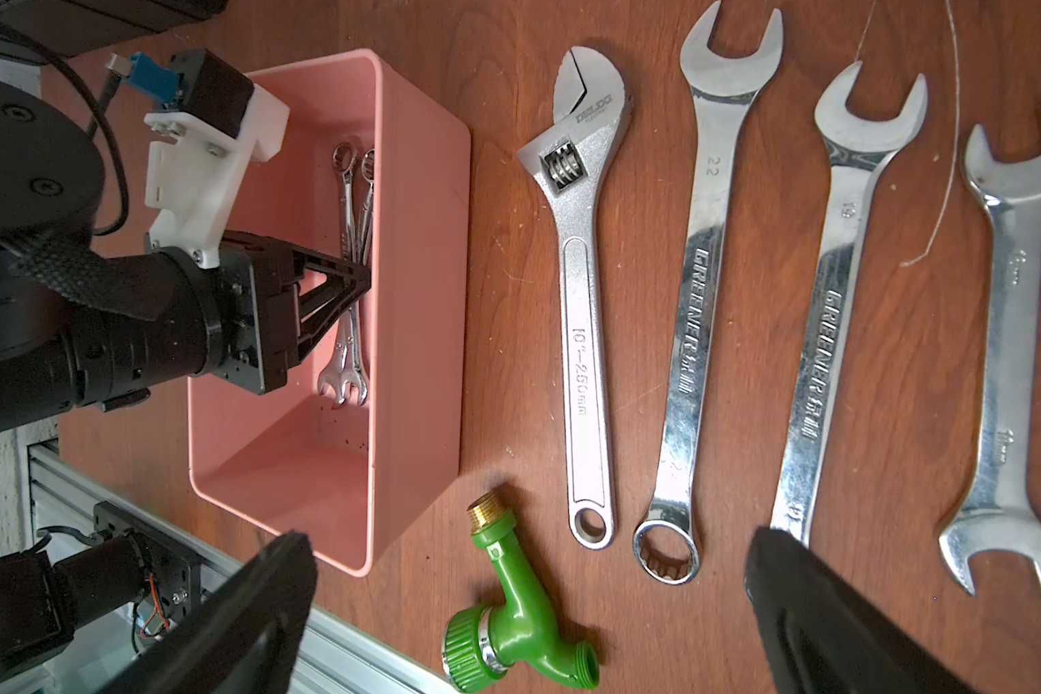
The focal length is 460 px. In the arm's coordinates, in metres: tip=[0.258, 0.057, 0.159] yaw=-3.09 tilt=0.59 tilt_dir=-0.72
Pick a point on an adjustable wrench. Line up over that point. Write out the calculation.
Adjustable wrench: at (567, 158)
Where the gripper would land: (667, 398)
Gap right in the image ≈ -0.052 m
Gap up in the image ≈ 0.111 m
Image right, in the arm's axes = (cos(yaw), sin(yaw)) = (cos(-3.09), sin(-3.09)) = (-0.999, -0.052)
Image up, in the arm's axes = (-sin(yaw), cos(yaw)) = (0.052, -0.999)
Move = gap right × image right + gap up × image up = -0.052 × (-0.999, -0.052) + 0.111 × (0.052, -0.999) = (0.058, -0.108) m
Target = tip + move = (0.258, 0.057) + (0.058, -0.108) = (0.316, -0.051) m
Distance to move = √(0.058² + (-0.108)²) = 0.123 m
Lined up before moving (within 0.02 m)? 0.123 ≥ 0.02, so no
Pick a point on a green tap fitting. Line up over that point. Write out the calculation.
Green tap fitting: at (494, 637)
Where the gripper would land: (667, 398)
Gap right in the image ≈ -0.089 m
Gap up in the image ≈ -0.133 m
Image right, in the arm's axes = (cos(yaw), sin(yaw)) = (cos(-3.09), sin(-3.09)) = (-0.999, -0.052)
Image up, in the arm's axes = (-sin(yaw), cos(yaw)) = (0.052, -0.999)
Move = gap right × image right + gap up × image up = -0.089 × (-0.999, -0.052) + (-0.133) × (0.052, -0.999) = (0.082, 0.137) m
Target = tip + move = (0.258, 0.057) + (0.082, 0.137) = (0.340, 0.194) m
Distance to move = √(0.082² + 0.137²) = 0.160 m
Lined up before moving (within 0.02 m)? 0.160 ≥ 0.02, so no
